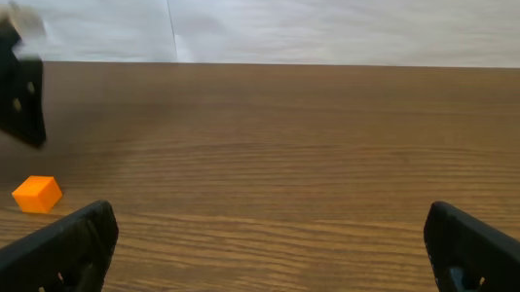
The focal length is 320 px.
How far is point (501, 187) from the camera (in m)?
0.347
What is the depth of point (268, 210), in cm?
32.4
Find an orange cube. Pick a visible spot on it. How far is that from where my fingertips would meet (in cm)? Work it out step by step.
Where the fingertips would meet: at (271, 218), depth ~ 9.9 cm
Orange cube: at (36, 195), depth ~ 31.1 cm
Forward = object depth - fingertip depth = 31.1 - 9.9 = 21.2 cm
Right of the fingertips ~ -23.0 cm
Down from the fingertips ~ 4.3 cm
Total distance = sqrt(forward**2 + right**2 + down**2) = sqrt(21.2**2 + (-23.0)**2 + 4.3**2) = 31.6 cm
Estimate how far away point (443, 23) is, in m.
0.573
